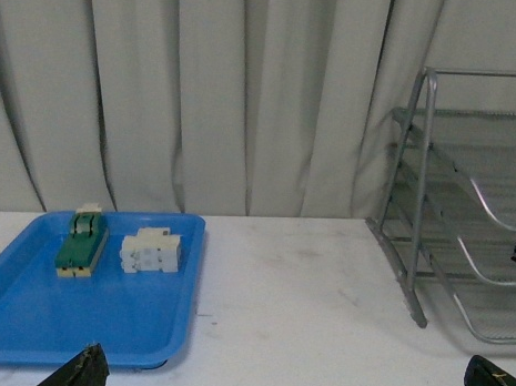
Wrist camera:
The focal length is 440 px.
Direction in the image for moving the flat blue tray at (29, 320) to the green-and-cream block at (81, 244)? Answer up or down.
up
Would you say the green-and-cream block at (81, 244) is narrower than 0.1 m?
yes
